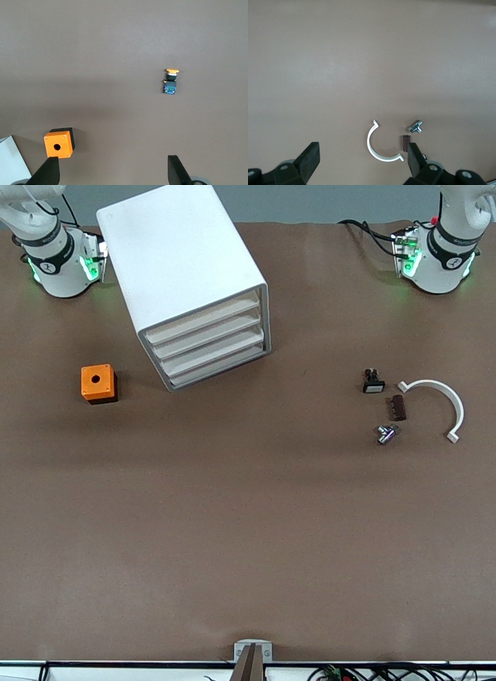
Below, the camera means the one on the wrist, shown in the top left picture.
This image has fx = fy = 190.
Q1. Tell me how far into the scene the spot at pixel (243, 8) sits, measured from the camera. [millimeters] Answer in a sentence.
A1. From where the picture was taken, the spot at pixel (243, 8) is about 553 mm away.

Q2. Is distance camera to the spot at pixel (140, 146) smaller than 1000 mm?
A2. yep

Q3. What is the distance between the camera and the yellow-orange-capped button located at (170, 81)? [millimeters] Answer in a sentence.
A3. From the viewpoint of this photo, the yellow-orange-capped button located at (170, 81) is 573 mm away.

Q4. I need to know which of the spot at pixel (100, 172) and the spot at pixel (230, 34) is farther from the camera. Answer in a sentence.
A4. Between the spot at pixel (230, 34) and the spot at pixel (100, 172), the one that lies farther from the camera is the spot at pixel (100, 172).

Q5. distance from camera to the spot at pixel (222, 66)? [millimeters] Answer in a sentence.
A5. The image puts the spot at pixel (222, 66) at a depth of 586 mm.

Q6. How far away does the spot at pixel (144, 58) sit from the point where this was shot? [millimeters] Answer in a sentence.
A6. The depth of the spot at pixel (144, 58) is 584 mm.

